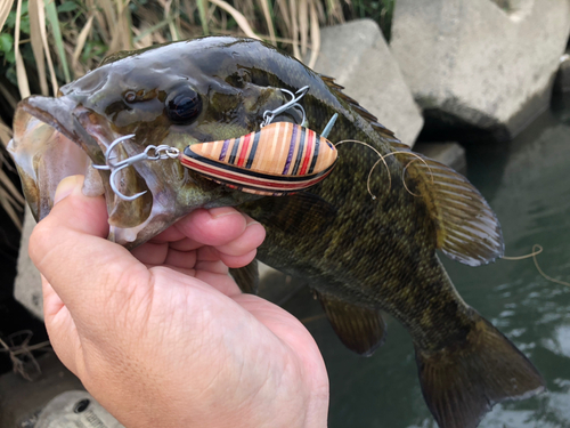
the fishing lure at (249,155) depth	199 mm
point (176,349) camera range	201 mm
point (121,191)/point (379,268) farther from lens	point (379,268)
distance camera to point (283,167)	205 mm
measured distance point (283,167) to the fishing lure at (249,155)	13 mm
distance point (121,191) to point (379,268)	147 mm
